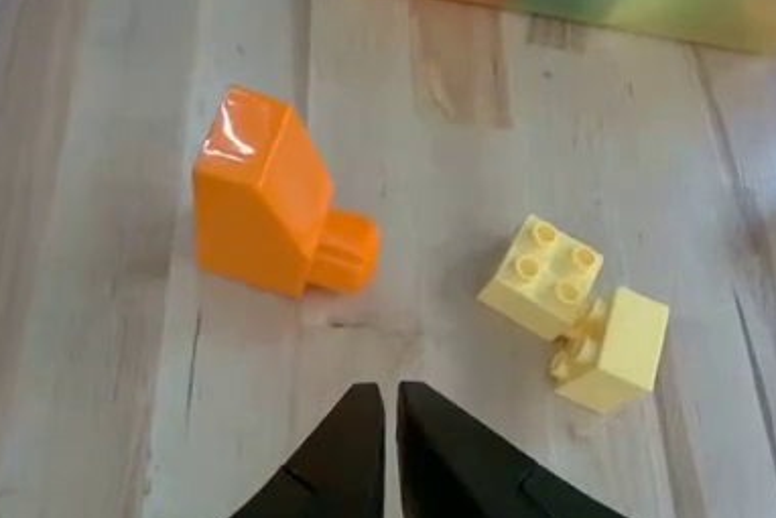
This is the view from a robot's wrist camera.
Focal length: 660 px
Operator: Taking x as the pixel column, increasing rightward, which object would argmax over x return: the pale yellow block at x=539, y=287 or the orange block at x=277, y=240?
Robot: the pale yellow block
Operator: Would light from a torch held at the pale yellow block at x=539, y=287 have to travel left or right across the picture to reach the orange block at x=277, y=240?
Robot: left
